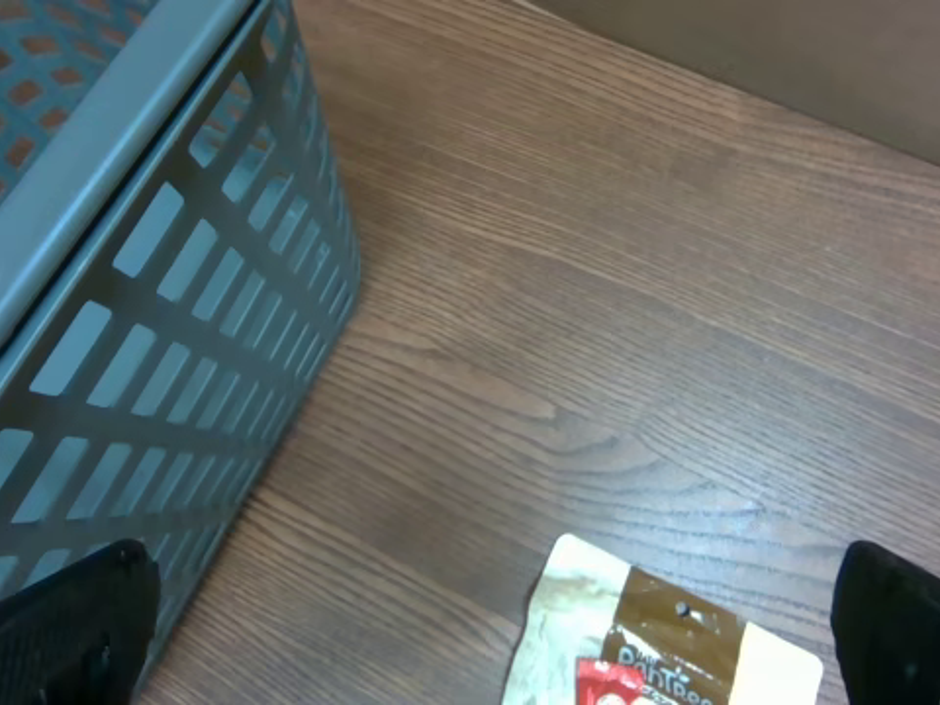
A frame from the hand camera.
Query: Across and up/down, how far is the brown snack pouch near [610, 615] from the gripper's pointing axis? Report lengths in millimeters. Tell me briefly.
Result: You'd move 67 millimeters right and 208 millimeters down.
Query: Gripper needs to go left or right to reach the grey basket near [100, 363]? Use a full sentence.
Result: Aligning the TCP with the grey basket near [100, 363] requires a shift to the left.
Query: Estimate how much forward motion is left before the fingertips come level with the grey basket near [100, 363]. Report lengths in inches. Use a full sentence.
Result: Only counting the approach direction, the grey basket near [100, 363] is forward of the fingertip plane by 3.7 inches.
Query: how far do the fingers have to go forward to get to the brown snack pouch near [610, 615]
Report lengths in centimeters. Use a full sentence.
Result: The gripper's remaining advance to be level with the brown snack pouch near [610, 615] is 17.7 centimeters.
